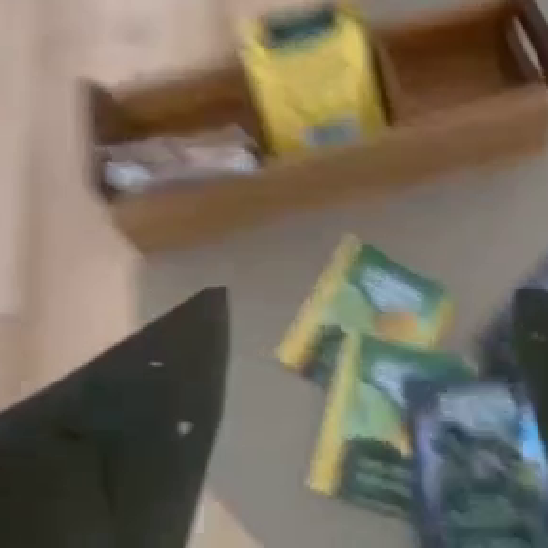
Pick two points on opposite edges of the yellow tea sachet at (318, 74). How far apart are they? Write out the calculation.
True size: about 7.0 cm
Edges: (250, 92), (374, 61)
Size in the image = sqrt((374 - 250)^2 + (92 - 61)^2) = 128 px
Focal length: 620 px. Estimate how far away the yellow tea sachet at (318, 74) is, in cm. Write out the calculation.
Distance = focal length * true size / size in the image = 620 * 7.0 / 128 = 33.9 cm
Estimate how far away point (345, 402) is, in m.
0.293
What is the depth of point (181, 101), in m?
0.348
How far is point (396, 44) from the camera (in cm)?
35.1
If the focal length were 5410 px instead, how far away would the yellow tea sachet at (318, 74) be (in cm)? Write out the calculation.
Distance = focal length * true size / size in the image = 5410 * 7.0 / 128 = 295.9 cm
